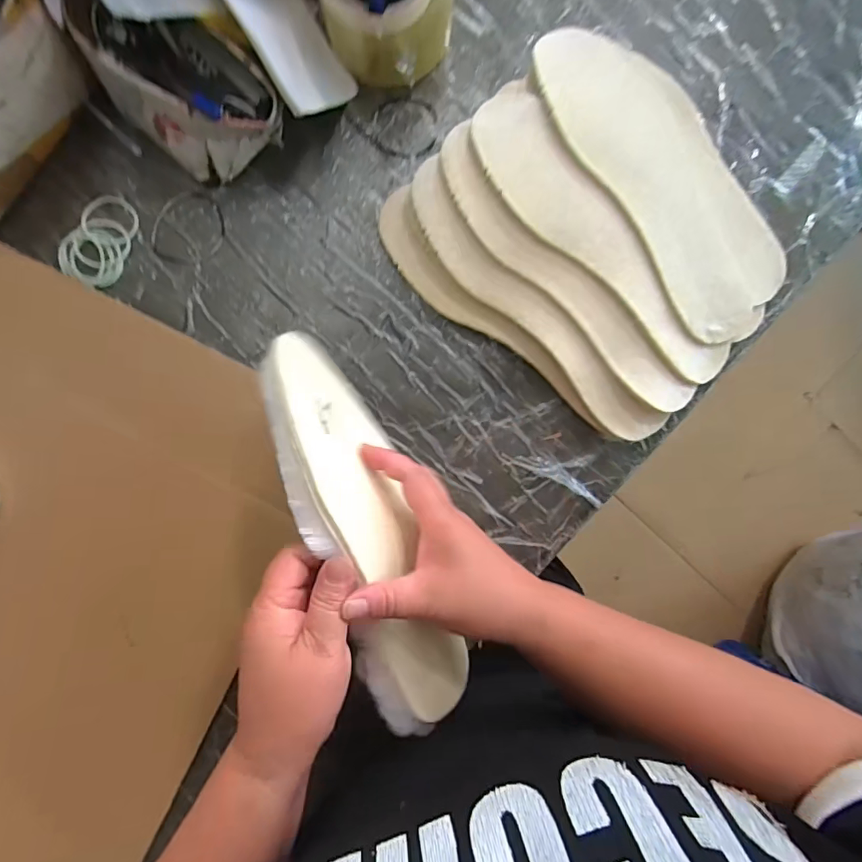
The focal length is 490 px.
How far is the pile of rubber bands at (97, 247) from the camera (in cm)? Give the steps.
Edge pixels: (122, 196), (80, 281)
Actual size ≈ 7.9 cm
Apparent size = √((122 − 80)² + (281 − 196)²) = 95 px
Depth = focal length × actual size ÷ apparent size = 490 × 7.9 ÷ 95 = 40.7 cm
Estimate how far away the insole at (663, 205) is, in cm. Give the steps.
Edge pixels: (552, 30), (750, 335)
Actual size ≈ 29.0 cm
Apparent size = √((750 − 552)² + (335 − 30)²) = 364 px
Depth = focal length × actual size ÷ apparent size = 490 × 29.0 ÷ 364 = 39.0 cm
